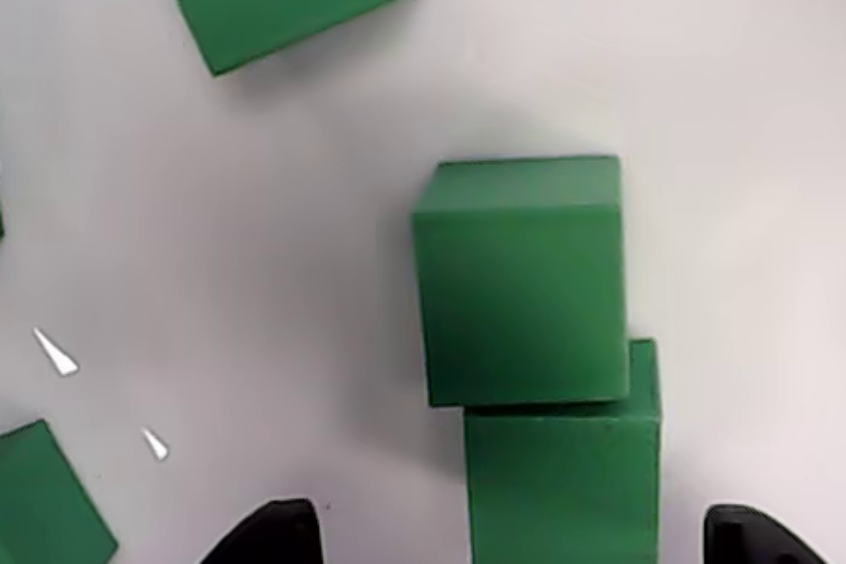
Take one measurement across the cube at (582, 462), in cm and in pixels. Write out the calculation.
Real size ≈ 2.0 cm
Opposite edges: (467, 462), (658, 462)
Apparent size = 658 - 467 = 191 px
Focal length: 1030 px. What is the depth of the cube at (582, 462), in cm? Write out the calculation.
Depth = focal length * real size / apparent size = 1030 * 2.0 / 191 = 10.8 cm
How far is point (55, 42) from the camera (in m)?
0.105
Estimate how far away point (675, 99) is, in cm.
10.7
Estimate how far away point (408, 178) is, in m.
0.112
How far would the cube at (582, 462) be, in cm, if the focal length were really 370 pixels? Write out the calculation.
Depth = focal length * real size / apparent size = 370 * 2.0 / 191 = 3.9 cm
